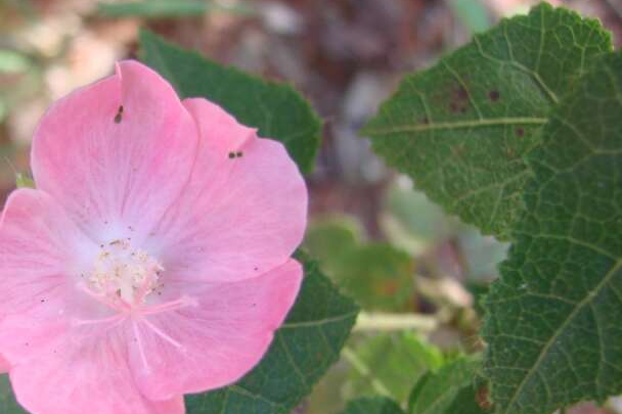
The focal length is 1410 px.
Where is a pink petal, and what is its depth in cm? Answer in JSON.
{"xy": [81, 378], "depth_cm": 21.3}
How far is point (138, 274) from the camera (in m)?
0.229
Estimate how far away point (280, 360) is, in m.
0.211
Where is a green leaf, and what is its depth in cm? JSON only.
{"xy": [486, 112], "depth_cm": 21.6}
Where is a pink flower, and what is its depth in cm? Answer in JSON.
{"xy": [125, 259], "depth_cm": 23.0}
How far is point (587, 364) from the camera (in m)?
0.189
